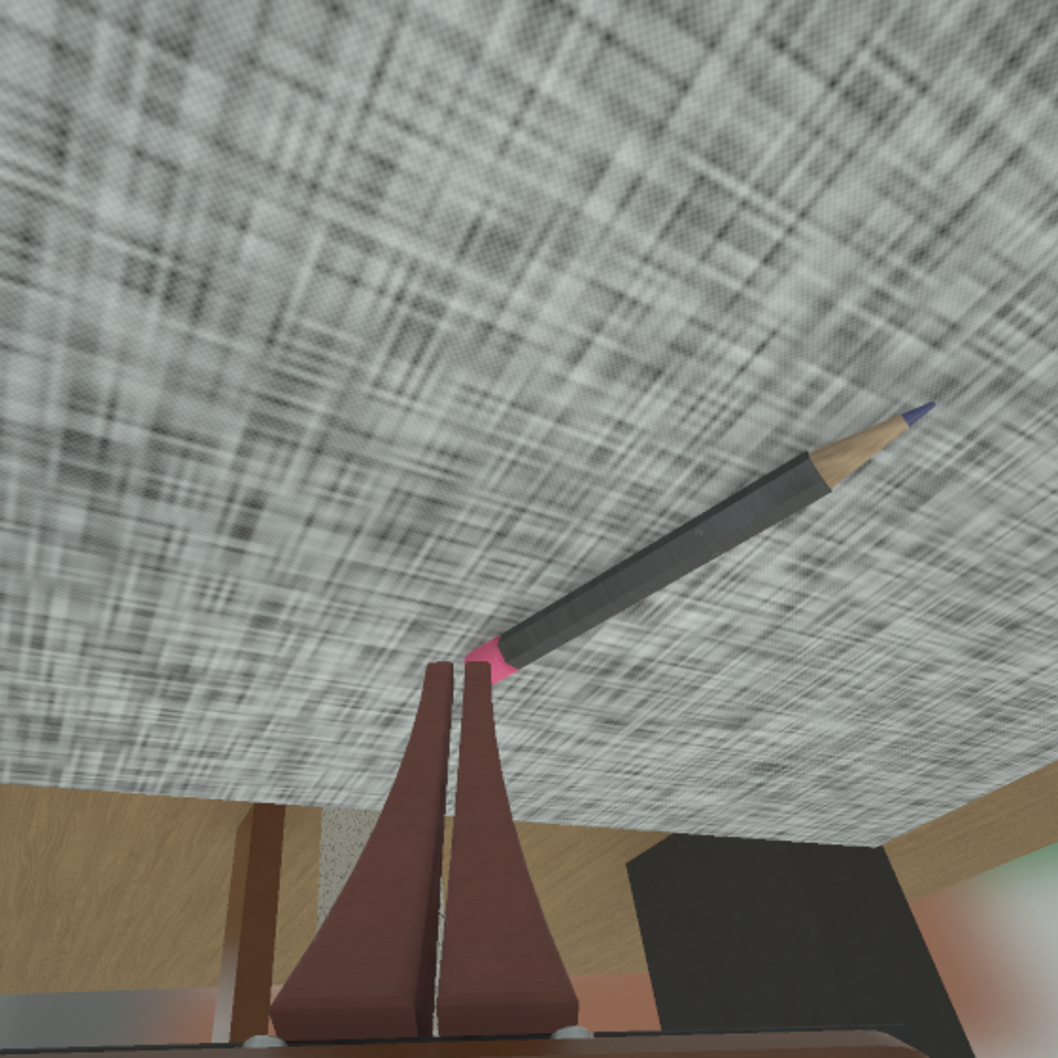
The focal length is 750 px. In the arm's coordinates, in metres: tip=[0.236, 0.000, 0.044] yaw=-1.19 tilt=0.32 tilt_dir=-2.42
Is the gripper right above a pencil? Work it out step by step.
Pencil: at (690, 546)
Going straight down, the gripper lands at: (449, 560)
Gap right in the image ≈ 0.056 m
Gap up in the image ≈ 0.006 m
Image right, in the arm's axes = (cos(yaw), sin(yaw)) = (cos(-1.19), sin(-1.19)) = (0.372, -0.928)
Image up, in the arm's axes = (-sin(yaw), cos(yaw)) = (0.928, 0.372)
Move = gap right × image right + gap up × image up = 0.056 × (0.372, -0.928) + 0.006 × (0.928, 0.372) = (0.026, -0.050) m
Goal = tip + move = (0.236, 0.000) + (0.026, -0.050) = (0.262, -0.050) m
Distance to move = √(0.026² + (-0.050)²) = 0.056 m
Lined up (within 0.02 m)? 0.056 ≥ 0.02, so no
